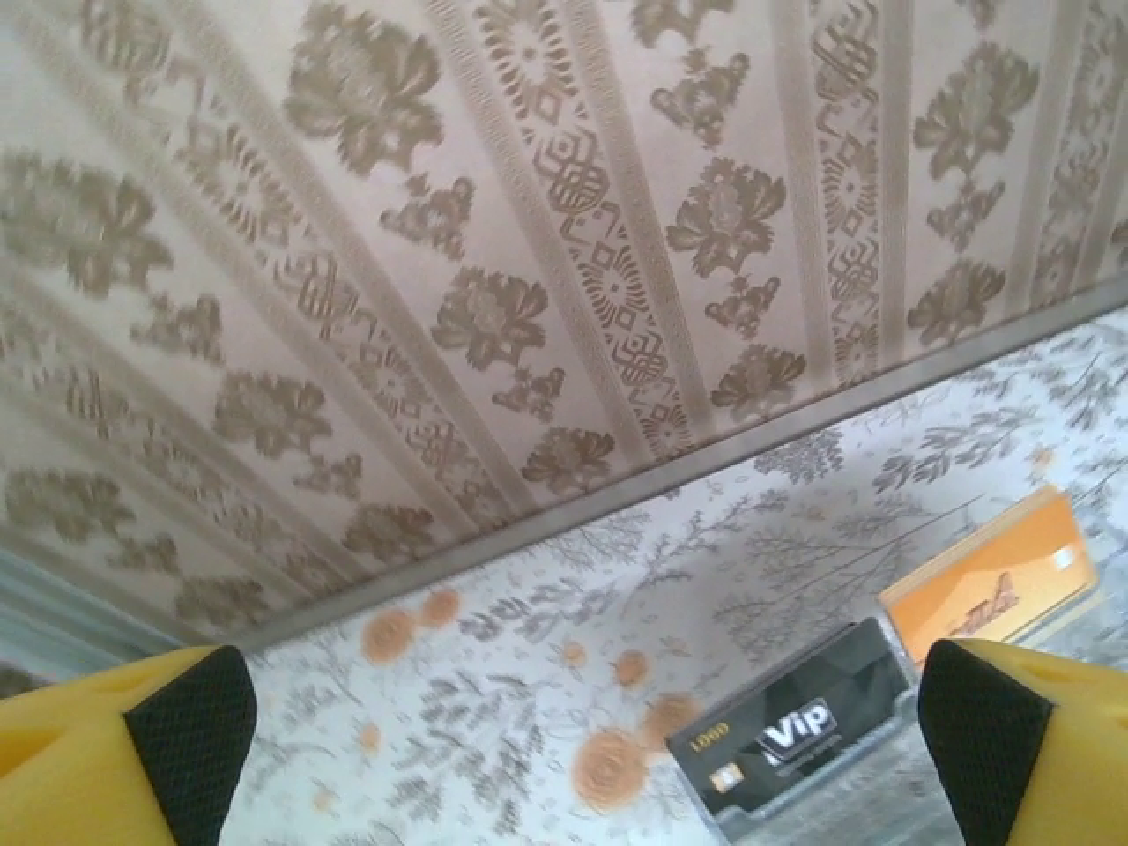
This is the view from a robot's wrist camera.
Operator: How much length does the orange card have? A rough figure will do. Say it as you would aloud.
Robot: Eighty-six millimetres
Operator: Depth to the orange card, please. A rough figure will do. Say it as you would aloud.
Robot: Two hundred sixty-nine millimetres
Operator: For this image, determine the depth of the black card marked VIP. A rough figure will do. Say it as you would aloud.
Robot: Two hundred sixty-four millimetres
